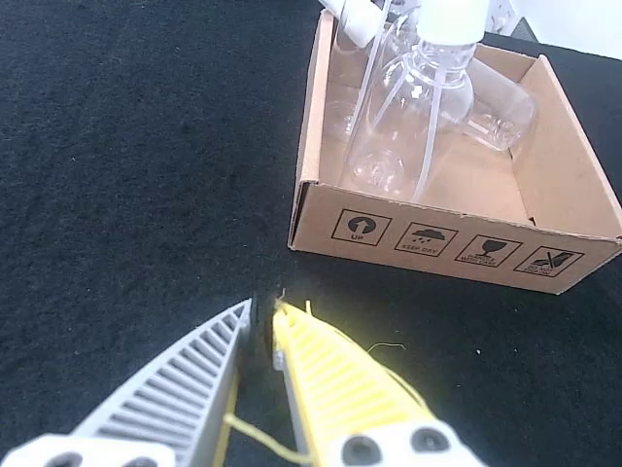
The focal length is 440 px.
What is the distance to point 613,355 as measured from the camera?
226mm

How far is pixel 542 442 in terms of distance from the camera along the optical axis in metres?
0.195

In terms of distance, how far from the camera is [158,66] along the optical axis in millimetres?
290

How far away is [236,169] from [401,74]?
0.355 ft

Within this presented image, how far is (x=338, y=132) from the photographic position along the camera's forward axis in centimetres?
28.4

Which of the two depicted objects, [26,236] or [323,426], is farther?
[26,236]

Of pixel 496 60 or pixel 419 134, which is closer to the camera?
pixel 419 134

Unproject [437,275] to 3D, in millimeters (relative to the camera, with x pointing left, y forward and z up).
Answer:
(-73, 235, -25)

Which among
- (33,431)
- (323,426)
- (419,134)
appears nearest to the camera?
(323,426)

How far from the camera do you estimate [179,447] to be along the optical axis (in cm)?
7.8

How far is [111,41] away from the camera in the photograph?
29.5 centimetres

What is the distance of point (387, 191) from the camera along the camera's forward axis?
0.258 metres

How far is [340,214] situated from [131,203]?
0.109 meters

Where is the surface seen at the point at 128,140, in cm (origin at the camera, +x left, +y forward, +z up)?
(9.7, 25.1, 5.0)

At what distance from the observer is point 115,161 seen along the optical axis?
241 mm

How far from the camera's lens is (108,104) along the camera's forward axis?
0.263 metres

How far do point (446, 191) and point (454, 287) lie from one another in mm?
66

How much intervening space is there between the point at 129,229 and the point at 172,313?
5.1 centimetres

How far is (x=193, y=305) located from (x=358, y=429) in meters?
0.133

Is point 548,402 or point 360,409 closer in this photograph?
point 360,409

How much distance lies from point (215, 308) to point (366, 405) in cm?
12.6

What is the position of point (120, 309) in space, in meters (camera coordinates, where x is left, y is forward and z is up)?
(0.080, 0.196, -0.036)

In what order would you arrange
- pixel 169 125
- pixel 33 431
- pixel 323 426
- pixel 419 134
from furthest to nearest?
1. pixel 169 125
2. pixel 419 134
3. pixel 33 431
4. pixel 323 426
